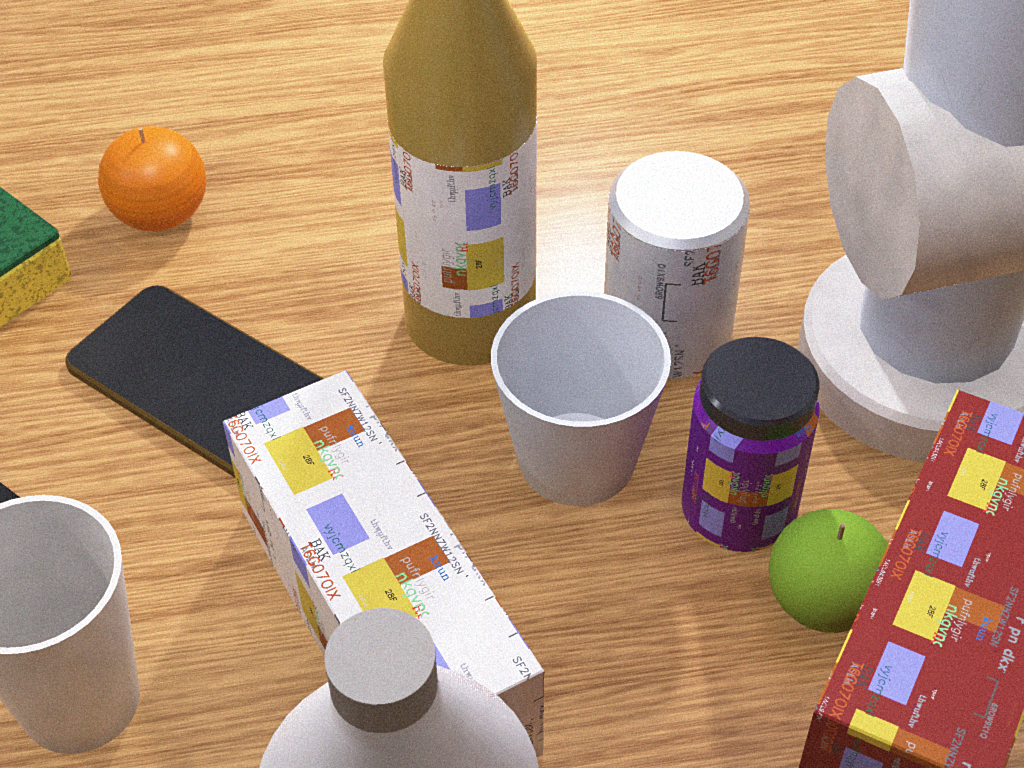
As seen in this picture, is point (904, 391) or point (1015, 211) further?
point (904, 391)

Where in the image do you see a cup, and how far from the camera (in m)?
(46, 600), 0.766 m

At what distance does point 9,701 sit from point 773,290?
48.4 cm

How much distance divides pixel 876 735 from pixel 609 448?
0.940ft

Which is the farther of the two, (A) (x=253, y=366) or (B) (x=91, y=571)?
(A) (x=253, y=366)

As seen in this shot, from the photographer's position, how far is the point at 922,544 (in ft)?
1.942

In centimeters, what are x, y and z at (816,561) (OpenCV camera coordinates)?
(14.4, 8.4, 76.8)

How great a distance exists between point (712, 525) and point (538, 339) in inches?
5.20

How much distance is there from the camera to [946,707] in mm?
549

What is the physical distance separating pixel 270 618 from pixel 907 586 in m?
0.352

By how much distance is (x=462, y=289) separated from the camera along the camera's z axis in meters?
0.870

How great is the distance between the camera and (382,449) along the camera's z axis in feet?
2.563

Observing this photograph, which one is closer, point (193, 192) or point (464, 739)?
point (464, 739)

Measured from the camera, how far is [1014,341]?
2.847 feet

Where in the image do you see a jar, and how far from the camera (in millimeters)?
(749,442), 765 millimeters

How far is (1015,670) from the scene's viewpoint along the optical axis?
1.830 ft

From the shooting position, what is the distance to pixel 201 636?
0.805 m

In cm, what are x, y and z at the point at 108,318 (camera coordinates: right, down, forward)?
(-23.2, -3.8, 93.3)

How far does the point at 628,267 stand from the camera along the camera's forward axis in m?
0.853
